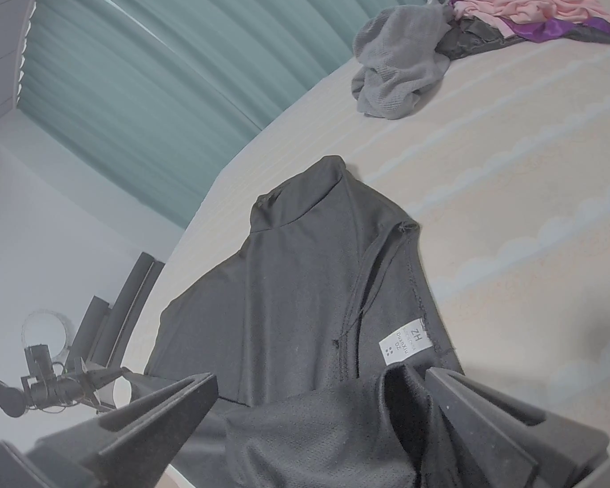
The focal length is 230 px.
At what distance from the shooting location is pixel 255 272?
0.30 metres

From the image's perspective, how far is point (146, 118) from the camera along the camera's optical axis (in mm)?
1549

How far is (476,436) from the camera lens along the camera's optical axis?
0.05m

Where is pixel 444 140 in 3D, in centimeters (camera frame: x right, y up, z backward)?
(13.8, 10.6, -19.7)

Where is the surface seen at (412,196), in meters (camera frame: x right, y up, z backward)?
(0.094, 0.042, -0.188)

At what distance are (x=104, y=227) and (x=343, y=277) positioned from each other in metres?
2.80

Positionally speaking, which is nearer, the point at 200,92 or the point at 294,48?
the point at 294,48

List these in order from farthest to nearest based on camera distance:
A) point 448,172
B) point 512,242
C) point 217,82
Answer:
point 217,82, point 448,172, point 512,242

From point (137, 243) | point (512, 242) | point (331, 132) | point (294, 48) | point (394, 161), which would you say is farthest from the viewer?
point (137, 243)

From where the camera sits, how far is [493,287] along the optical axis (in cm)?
10.5

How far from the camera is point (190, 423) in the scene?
0.07m

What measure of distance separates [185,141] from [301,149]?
170.8 centimetres

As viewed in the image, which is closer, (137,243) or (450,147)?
(450,147)

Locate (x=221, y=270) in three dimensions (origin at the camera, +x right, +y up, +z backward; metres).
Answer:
(-0.150, -0.045, -0.396)

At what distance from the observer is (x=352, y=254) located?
19.6cm

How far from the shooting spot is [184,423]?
0.06 metres

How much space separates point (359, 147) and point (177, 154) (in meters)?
2.04

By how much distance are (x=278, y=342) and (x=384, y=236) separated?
0.13 m

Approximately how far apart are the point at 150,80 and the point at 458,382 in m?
2.13

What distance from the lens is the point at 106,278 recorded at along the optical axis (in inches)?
74.62

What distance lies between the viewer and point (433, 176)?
0.601 feet

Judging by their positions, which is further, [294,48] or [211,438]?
[294,48]

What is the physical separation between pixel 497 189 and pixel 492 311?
0.298 feet
